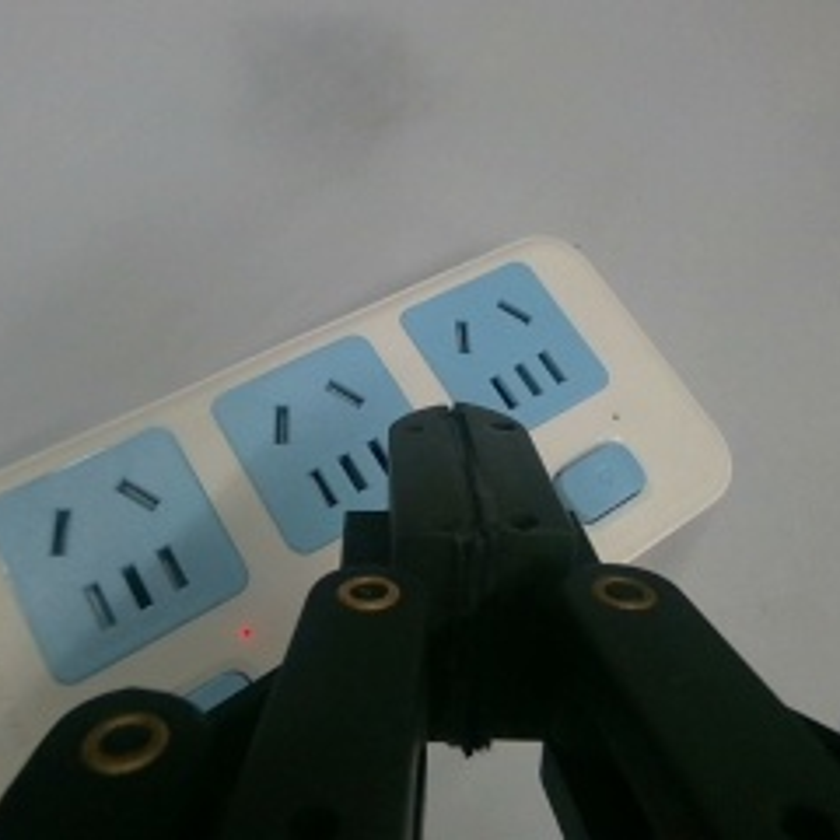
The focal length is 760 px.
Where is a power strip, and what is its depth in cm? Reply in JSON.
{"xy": [110, 568], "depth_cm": 12.6}
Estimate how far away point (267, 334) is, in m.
0.185
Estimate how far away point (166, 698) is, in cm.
6.1
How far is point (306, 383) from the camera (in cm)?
14.7
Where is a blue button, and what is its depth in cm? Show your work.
Position in the image: (600, 481)
Endpoints: (583, 456), (616, 505)
Size in the image = √((616 − 583)² + (505 − 456)²) = 59 px
Physical size ≈ 1.1 cm
Distance = focal length × physical size / size in the image = 760 × 1.1 / 59 = 14.2 cm
